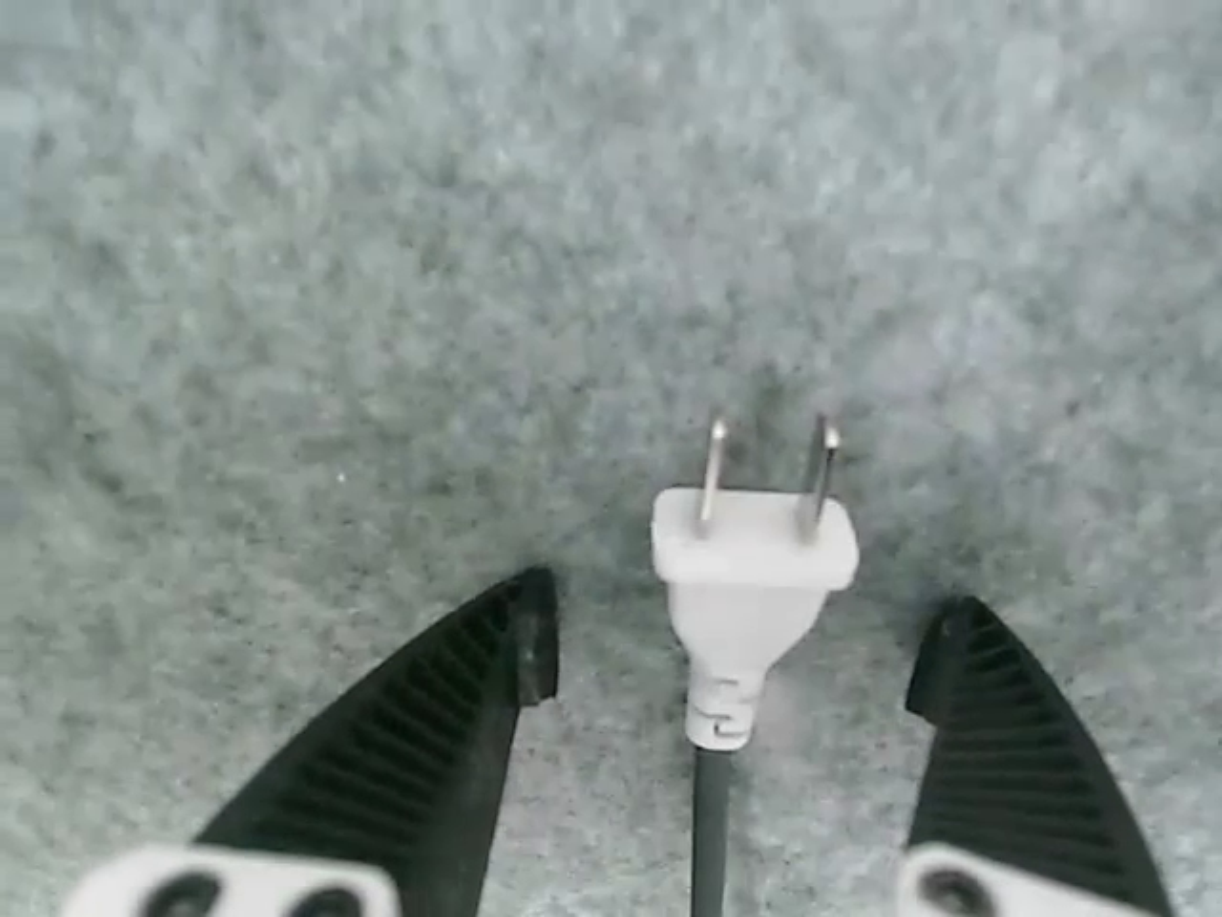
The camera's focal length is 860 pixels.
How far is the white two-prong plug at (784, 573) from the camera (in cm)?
10.5
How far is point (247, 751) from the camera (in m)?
0.135
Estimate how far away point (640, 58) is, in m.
0.090
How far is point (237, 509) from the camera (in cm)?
11.6
